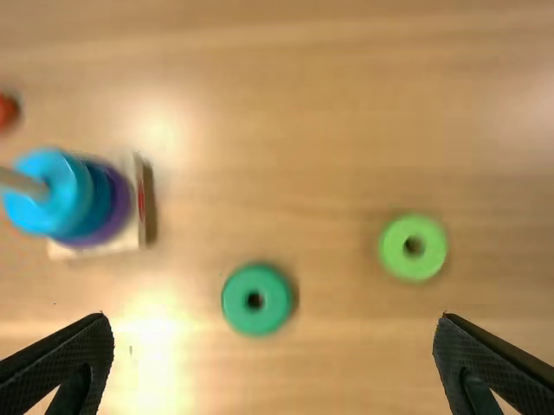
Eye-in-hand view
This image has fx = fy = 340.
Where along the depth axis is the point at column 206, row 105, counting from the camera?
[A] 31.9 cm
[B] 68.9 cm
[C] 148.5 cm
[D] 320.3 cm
A

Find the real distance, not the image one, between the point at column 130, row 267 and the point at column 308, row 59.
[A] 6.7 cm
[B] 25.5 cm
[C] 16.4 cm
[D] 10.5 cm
B

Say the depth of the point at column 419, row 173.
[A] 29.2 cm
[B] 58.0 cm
A

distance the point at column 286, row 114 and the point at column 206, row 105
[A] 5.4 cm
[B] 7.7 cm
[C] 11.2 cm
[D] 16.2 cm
B

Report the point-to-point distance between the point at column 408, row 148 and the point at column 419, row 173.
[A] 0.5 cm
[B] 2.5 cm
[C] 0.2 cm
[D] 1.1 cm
B

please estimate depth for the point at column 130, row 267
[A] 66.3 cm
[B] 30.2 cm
B

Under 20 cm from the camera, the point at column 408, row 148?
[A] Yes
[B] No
B

